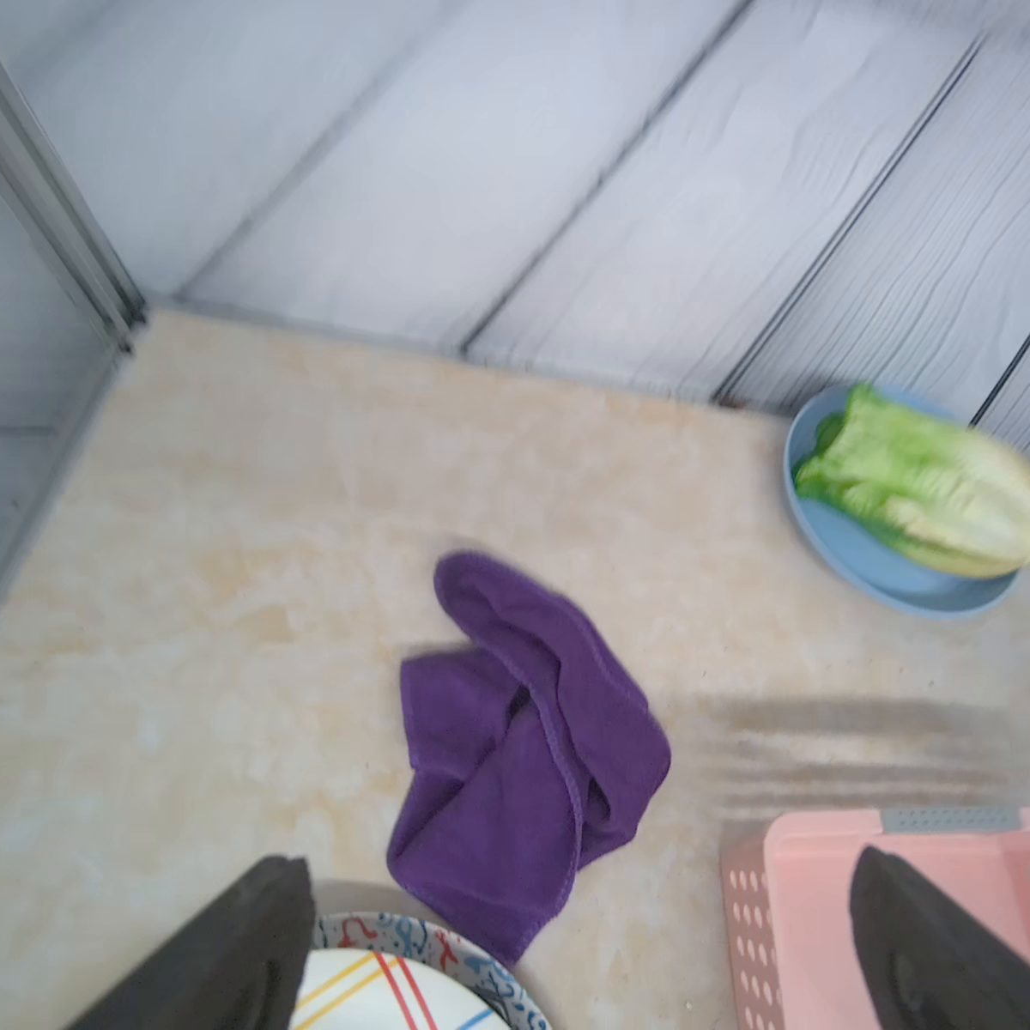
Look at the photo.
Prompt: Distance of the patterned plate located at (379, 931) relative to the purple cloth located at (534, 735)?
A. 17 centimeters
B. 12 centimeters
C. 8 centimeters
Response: B. 12 centimeters

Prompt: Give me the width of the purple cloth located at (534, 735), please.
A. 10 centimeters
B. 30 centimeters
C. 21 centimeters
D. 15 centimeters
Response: D. 15 centimeters

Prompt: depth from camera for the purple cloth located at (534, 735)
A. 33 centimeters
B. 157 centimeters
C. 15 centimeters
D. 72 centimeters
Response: A. 33 centimeters

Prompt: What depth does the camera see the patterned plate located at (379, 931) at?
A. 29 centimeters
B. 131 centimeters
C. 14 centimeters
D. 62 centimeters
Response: A. 29 centimeters

